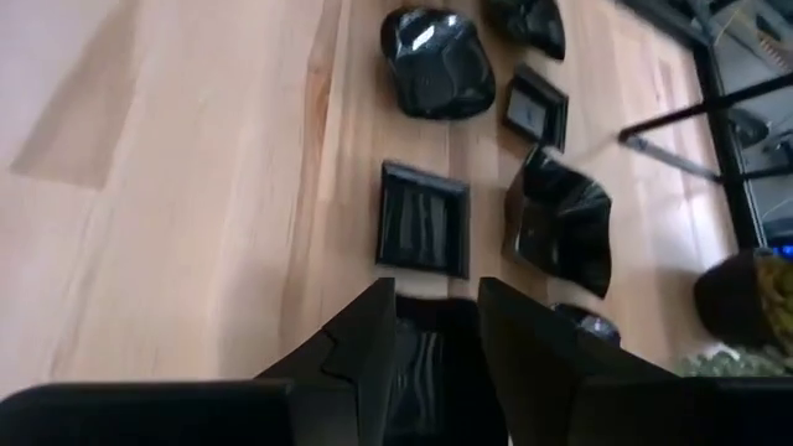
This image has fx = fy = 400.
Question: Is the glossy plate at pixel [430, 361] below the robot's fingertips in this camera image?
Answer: yes

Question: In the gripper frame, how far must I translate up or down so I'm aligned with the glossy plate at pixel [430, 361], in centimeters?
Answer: down by 9.7

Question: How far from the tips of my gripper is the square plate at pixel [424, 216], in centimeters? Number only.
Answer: 13.9

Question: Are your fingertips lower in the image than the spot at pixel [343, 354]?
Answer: no

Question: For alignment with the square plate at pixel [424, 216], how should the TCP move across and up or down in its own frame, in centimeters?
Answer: right by 0.2, down by 2.6

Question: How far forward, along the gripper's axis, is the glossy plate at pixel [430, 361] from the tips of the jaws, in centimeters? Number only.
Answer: 8.9

